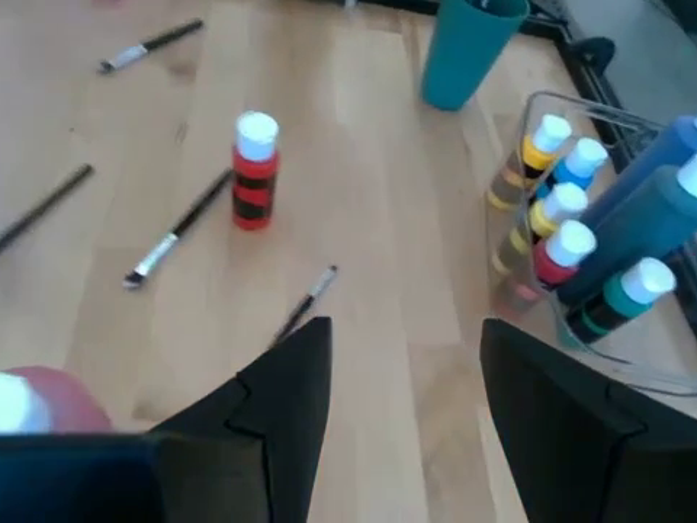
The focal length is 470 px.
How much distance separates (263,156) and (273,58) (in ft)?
0.797

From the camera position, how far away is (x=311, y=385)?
0.082 meters

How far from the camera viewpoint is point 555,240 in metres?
0.327

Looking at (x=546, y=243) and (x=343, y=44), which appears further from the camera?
(x=343, y=44)

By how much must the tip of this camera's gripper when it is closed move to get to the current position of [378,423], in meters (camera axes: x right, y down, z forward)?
(0.006, 0.095, 0.220)

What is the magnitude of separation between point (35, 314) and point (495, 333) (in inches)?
13.02

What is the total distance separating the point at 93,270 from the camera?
348 mm

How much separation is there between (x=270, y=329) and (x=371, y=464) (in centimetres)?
11.7

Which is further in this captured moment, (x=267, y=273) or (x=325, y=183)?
(x=325, y=183)

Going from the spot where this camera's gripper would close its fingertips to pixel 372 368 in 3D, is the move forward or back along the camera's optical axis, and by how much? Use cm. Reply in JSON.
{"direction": "forward", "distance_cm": 24.1}

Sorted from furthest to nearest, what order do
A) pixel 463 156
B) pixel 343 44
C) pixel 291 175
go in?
pixel 343 44
pixel 463 156
pixel 291 175

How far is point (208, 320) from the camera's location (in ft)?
1.131

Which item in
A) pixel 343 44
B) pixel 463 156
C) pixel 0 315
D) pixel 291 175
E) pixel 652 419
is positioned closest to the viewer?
pixel 652 419

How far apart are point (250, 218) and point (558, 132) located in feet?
0.858

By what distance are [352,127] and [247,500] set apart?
46.3 centimetres

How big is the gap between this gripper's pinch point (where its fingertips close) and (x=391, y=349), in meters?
0.258

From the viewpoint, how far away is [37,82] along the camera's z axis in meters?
0.433

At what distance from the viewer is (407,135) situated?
1.629ft

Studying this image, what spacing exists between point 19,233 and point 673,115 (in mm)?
2764

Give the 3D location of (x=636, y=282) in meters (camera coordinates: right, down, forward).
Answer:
(0.202, 0.015, 0.321)

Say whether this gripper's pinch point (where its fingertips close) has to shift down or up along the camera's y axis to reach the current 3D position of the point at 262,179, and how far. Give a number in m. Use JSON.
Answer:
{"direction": "up", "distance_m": 0.077}

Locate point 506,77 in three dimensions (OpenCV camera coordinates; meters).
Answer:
(0.203, -0.237, 0.596)

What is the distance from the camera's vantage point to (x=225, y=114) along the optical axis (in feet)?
1.505

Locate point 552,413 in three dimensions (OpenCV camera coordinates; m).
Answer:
(0.032, 0.024, 0.073)

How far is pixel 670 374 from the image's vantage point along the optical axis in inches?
15.72

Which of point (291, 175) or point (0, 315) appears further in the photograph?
point (291, 175)

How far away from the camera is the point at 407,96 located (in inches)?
20.94
